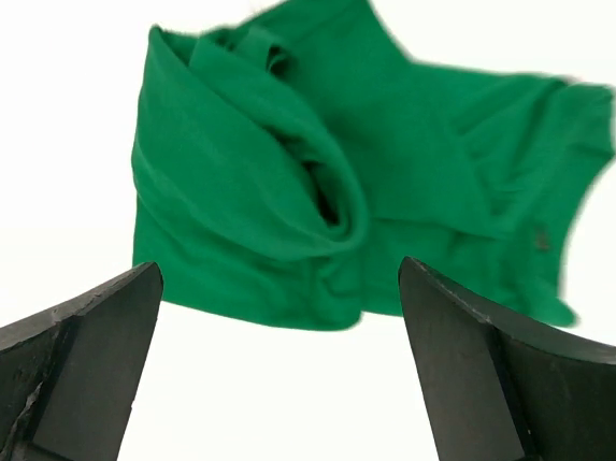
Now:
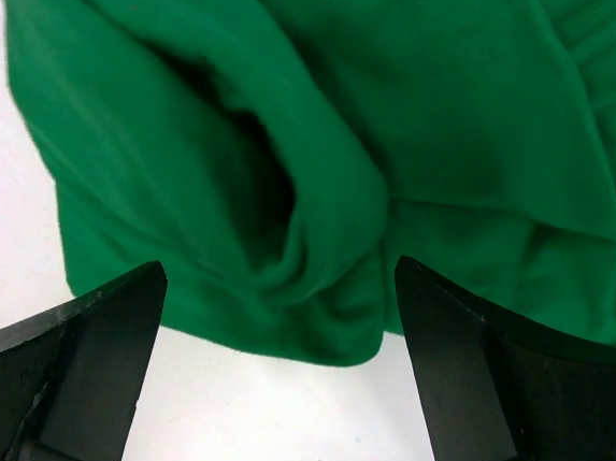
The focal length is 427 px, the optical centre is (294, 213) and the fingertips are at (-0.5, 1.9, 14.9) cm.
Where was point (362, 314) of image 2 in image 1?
[348, 296]
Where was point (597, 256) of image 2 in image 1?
[486, 249]
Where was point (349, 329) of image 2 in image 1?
[341, 305]
